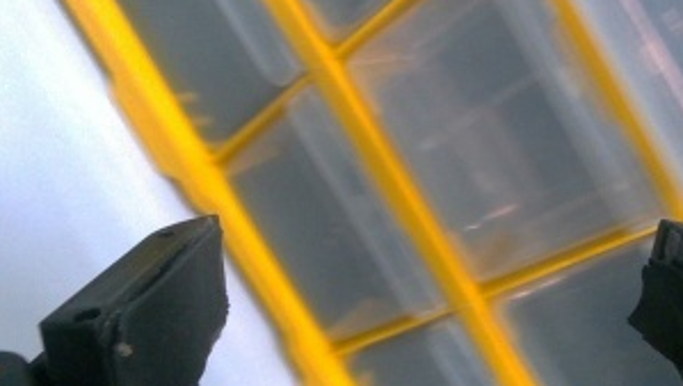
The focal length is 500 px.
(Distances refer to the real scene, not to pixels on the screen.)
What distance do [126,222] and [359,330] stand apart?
0.415ft

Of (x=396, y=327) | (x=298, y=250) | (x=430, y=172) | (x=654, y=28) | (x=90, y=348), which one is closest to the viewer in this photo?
(x=90, y=348)

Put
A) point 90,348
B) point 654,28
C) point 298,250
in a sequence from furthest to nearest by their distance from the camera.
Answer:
point 298,250 → point 654,28 → point 90,348

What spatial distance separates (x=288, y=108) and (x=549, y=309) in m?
0.141

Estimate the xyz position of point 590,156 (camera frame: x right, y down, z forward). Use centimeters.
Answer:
(8.8, -1.3, 16.8)

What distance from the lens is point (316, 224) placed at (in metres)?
0.248

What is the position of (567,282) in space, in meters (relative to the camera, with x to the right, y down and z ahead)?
(0.091, 0.036, 0.190)

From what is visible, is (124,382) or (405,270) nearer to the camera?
(124,382)

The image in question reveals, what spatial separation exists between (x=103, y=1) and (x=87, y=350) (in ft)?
0.835

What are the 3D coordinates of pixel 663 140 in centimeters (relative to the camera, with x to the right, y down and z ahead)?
(11.2, -1.8, 16.3)

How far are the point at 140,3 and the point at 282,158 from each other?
0.109 metres

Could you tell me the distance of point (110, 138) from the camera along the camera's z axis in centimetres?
26.5

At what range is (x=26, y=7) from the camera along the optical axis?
26.6 centimetres

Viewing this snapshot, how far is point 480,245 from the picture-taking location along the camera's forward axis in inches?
8.07

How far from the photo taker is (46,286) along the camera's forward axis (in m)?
0.212

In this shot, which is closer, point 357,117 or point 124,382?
point 124,382

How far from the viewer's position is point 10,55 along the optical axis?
9.78 inches

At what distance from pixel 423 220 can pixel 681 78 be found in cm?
10.7

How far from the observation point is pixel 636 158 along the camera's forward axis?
16.3 centimetres

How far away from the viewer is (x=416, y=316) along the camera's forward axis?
0.220 m

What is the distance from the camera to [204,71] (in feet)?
0.838

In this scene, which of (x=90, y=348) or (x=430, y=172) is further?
(x=430, y=172)

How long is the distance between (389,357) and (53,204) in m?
0.171
